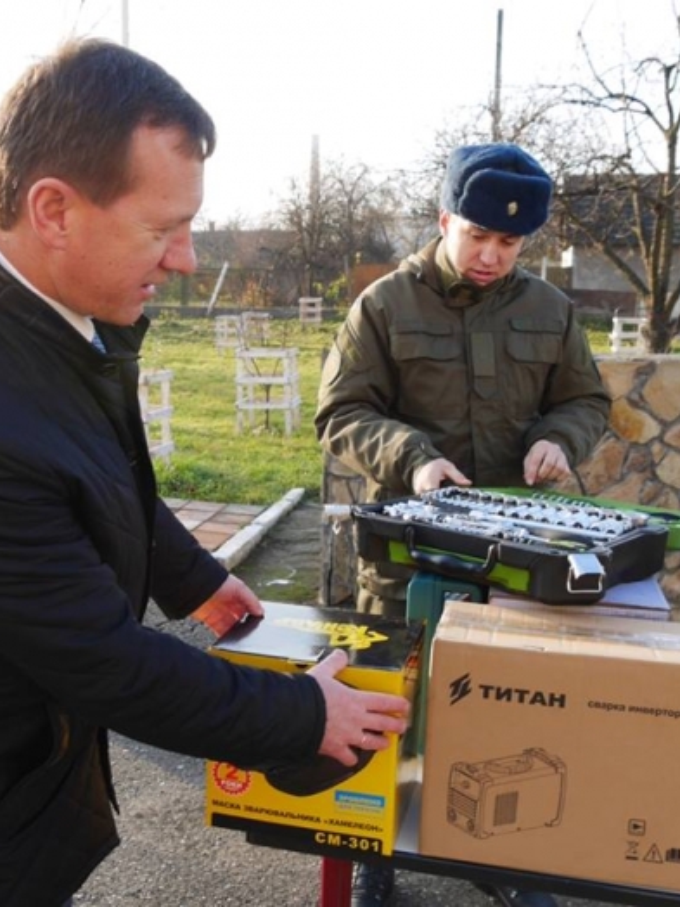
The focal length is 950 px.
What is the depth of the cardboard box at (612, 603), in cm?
173.8
